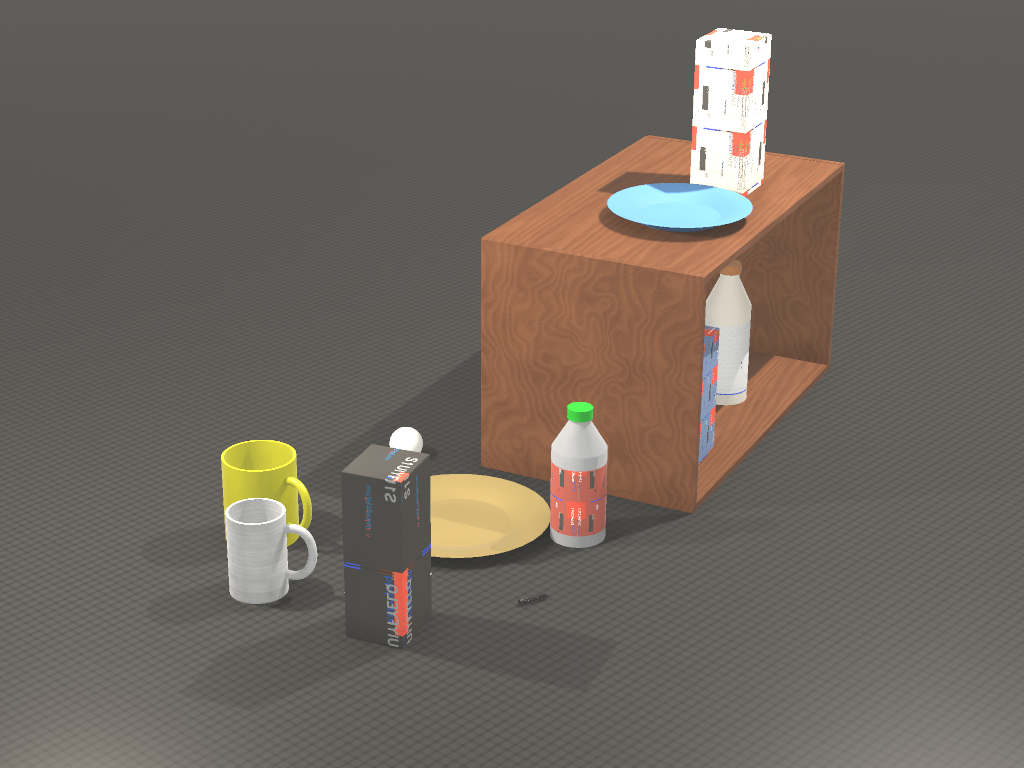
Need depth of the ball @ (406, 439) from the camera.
2.57 m
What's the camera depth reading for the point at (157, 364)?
2.89 m
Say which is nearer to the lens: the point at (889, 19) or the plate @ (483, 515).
the plate @ (483, 515)
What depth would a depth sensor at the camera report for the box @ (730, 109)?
2.58 m
